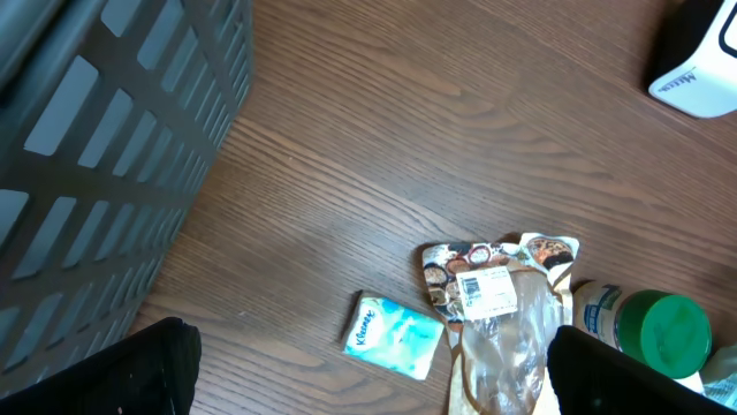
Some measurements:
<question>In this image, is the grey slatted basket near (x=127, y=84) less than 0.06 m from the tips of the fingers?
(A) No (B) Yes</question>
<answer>A</answer>
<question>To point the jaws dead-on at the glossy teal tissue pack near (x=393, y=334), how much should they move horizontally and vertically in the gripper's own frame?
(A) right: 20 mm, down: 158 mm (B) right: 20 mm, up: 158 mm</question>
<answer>A</answer>
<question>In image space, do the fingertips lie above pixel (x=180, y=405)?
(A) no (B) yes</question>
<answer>B</answer>
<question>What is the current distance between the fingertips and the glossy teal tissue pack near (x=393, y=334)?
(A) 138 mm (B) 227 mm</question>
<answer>B</answer>
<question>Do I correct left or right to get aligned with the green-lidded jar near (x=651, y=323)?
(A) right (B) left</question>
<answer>A</answer>
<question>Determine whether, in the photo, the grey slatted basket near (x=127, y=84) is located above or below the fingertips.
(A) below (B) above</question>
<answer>B</answer>
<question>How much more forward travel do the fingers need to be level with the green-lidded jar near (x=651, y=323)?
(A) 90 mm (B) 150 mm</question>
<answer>B</answer>
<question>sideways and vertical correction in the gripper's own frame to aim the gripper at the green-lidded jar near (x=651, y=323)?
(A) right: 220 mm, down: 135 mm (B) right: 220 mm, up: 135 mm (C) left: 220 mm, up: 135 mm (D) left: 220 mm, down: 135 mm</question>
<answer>A</answer>
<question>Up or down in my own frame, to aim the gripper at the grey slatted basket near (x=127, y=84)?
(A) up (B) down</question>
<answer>A</answer>
